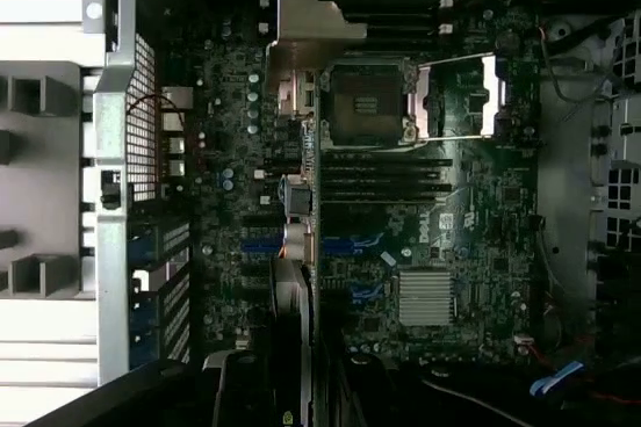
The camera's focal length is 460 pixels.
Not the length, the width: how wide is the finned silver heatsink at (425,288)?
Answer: about 0.044 metres
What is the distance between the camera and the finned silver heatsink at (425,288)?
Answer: about 0.374 metres
